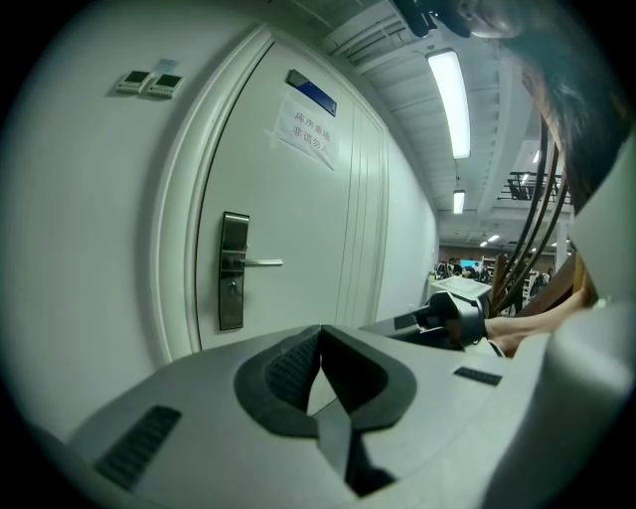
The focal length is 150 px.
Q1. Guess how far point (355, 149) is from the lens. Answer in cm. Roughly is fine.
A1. About 68 centimeters.

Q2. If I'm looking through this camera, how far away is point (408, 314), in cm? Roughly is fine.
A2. Its depth is about 14 centimeters.

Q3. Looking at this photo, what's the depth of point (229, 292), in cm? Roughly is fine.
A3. Roughly 36 centimeters from the viewpoint.

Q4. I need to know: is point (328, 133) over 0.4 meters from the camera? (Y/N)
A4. Y.

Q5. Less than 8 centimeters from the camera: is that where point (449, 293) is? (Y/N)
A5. N.

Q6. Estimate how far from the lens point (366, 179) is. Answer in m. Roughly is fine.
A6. The depth is 0.76 meters.

